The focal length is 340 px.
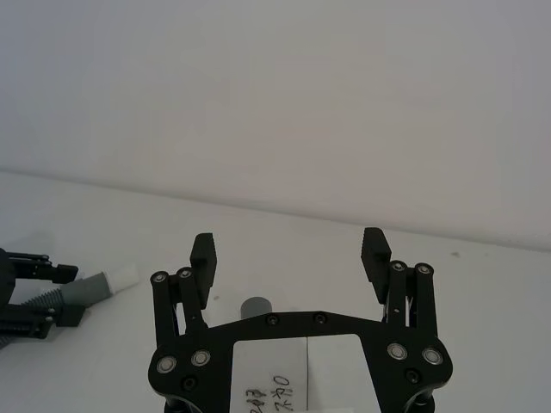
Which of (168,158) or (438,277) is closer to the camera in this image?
(438,277)

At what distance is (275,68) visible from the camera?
1.148ft

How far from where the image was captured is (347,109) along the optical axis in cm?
35.6

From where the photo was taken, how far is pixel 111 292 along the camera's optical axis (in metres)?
0.304

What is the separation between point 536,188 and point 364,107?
20.4 centimetres

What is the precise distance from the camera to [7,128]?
1.482 feet

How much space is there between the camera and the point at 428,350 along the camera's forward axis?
0.342 ft

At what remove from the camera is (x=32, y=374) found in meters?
0.244

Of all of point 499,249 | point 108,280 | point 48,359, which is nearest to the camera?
point 48,359

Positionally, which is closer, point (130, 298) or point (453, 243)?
point (130, 298)

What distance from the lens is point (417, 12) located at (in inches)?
11.82

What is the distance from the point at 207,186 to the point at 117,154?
0.415ft

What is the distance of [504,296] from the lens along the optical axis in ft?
1.076

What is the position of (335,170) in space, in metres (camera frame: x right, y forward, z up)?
(0.068, 0.395, 0.041)

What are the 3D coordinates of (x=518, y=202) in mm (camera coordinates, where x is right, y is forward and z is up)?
(266, 369, 4)

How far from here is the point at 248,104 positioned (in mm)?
375

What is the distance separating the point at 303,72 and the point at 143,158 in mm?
233

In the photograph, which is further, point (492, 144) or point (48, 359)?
point (492, 144)

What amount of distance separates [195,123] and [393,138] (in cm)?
22.6

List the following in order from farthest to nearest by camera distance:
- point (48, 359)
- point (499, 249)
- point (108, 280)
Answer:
point (499, 249) → point (108, 280) → point (48, 359)

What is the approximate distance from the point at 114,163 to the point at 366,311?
0.365 m

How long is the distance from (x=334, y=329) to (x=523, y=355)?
259 mm

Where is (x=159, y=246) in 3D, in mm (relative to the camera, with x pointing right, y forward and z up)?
(-127, 365, -44)
